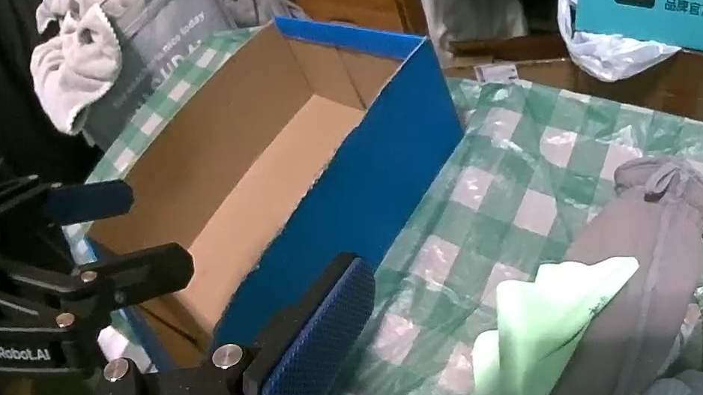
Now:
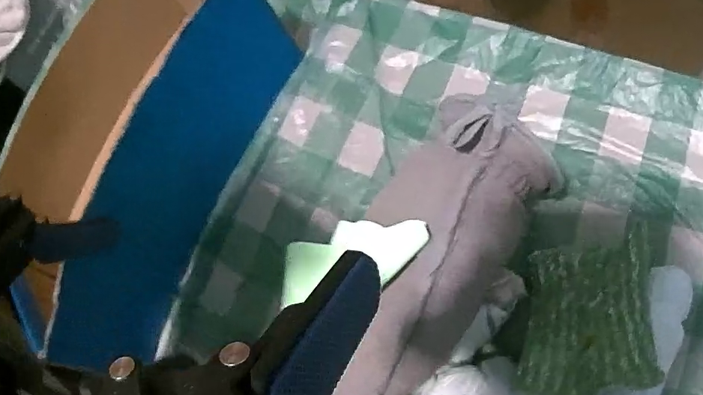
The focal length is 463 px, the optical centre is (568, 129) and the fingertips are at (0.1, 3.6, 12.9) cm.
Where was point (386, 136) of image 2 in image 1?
[558, 202]
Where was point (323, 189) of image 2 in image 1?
[502, 247]
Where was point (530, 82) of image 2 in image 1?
[676, 154]
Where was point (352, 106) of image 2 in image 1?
[522, 177]
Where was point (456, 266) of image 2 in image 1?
[666, 288]
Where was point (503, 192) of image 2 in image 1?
[692, 230]
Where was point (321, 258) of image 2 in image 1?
[536, 295]
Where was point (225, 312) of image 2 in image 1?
[404, 359]
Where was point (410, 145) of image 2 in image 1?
[580, 209]
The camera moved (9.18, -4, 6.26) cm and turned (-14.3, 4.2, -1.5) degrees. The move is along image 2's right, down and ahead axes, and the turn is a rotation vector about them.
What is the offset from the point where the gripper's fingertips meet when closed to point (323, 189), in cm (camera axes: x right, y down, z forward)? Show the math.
Match in image 1: (502, 247)
Lens distortion: too large to triangulate
Depth by eye: about 28.6 cm
Right of the camera: about -16.9 cm
Down from the camera: about 4.1 cm
From the fingertips = (right, down, depth) - fingertips = (-16.9, 4.1, 28.6) - (0.1, 3.6, 12.9) = (-17.0, 0.5, 15.7) cm
Would closing now pinch that exact spot? no
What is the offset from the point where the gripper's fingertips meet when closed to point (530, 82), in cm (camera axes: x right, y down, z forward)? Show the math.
Match in image 1: (676, 154)
Lens distortion: small
Corrected for the turn = (676, 154) rotated by (14.3, -4.2, 1.5) degrees = (643, 40)
Disparity in x = 643 - 530 = 113 px
Pixels from centre = 643 - 568 = 75 px
Depth = (focal length * move right - pixels from centre * move ahead) / disparity = (463 * 9.18 - 75 * 6.26) / 113 = (4250.34 - 469.5) / 113 = 3780.84 / 113 = 33.5 cm
Right of the camera = (x - centre x) * depth / focal length = (530 - 568) * 33.5 / 463 = -2.7 cm
Down from the camera = (y - centre y) * depth / focal length = (82 - 129) * 33.5 / 463 = -3.4 cm
From the fingertips = (right, down, depth) - fingertips = (-2.7, -3.4, 33.5) - (0.1, 3.6, 12.9) = (-2.8, -7.0, 20.6) cm
Would closing now pinch that exact spot? no
